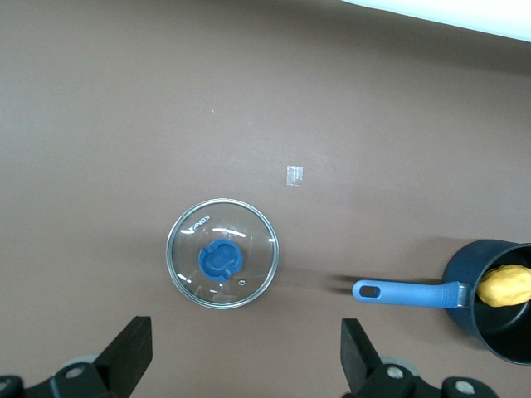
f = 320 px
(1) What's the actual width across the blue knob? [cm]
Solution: 6.1
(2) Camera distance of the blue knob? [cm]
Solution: 45.0
